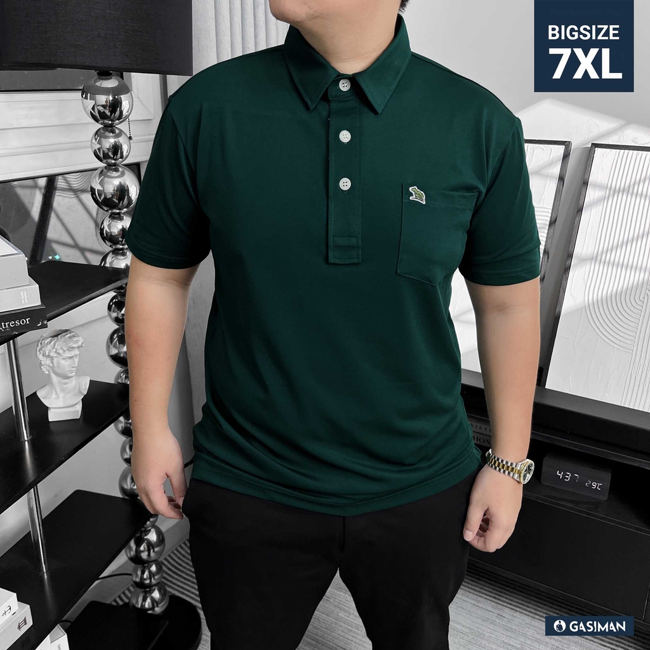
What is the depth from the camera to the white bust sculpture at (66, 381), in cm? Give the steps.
Edge pixels: (62, 329), (62, 420)
True size parallel to the image plane ≈ 19.0 cm
Apparent size = 420 - 329 = 91 px
Focal length ≈ 650 px
Depth = focal length * true size / apparent size = 650 * 19.0 / 91 = 135.7 cm
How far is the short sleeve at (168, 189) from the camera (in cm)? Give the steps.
Edge pixels: (172, 117), (131, 254)
True size parallel to the image plane ≈ 21.3 cm
Apparent size = sqrt((172 - 131)^2 + (254 - 117)^2) = 143 px
Depth = focal length * true size / apparent size = 650 * 21.3 / 143 = 96.8 cm
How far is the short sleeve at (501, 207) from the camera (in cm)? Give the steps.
Edge pixels: (514, 117), (513, 284)
True size parallel to the image plane ≈ 24.7 cm
Apparent size = sqrt((514 - 513)^2 + (284 - 117)^2) = 167 px
Depth = focal length * true size / apparent size = 650 * 24.7 / 167 = 96.1 cm
